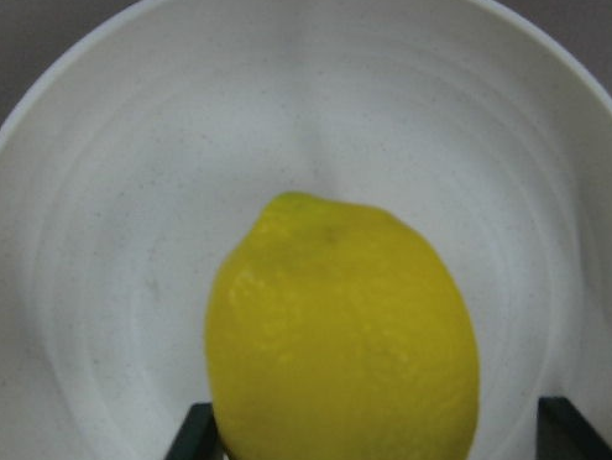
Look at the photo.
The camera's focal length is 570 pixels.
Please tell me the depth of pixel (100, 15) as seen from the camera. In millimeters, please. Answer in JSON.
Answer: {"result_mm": 166}
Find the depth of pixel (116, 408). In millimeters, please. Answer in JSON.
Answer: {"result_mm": 179}
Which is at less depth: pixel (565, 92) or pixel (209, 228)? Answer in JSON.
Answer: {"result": "pixel (565, 92)"}
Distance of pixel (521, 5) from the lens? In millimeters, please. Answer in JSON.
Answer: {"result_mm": 165}
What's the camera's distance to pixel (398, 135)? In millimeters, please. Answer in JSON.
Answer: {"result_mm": 167}
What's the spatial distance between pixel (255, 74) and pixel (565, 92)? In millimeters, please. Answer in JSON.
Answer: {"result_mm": 86}
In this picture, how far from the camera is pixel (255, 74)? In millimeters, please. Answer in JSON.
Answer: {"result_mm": 162}
